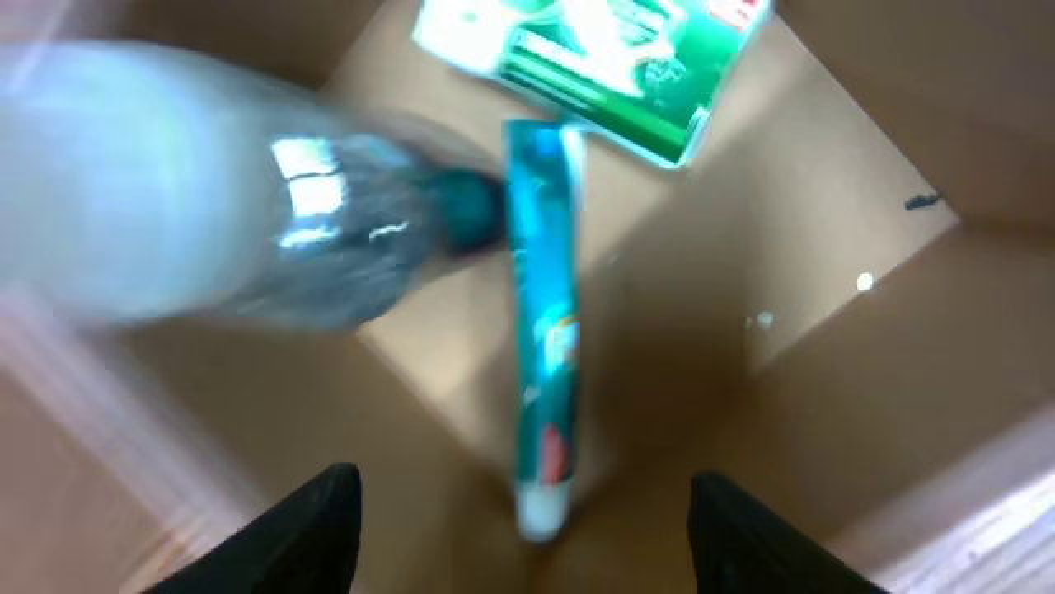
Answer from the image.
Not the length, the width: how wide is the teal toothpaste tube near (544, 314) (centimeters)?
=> 2
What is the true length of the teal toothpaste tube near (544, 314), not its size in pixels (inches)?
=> 6
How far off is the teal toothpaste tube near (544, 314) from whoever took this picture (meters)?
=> 0.17
